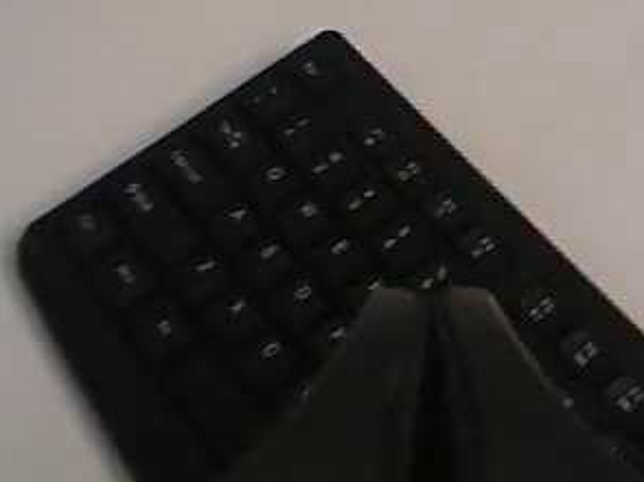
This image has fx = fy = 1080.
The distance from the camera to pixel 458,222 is 14.2 inches.
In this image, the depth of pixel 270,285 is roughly 14.2 inches.
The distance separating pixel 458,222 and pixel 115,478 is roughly 5.3 inches.
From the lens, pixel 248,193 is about 14.9 inches away.
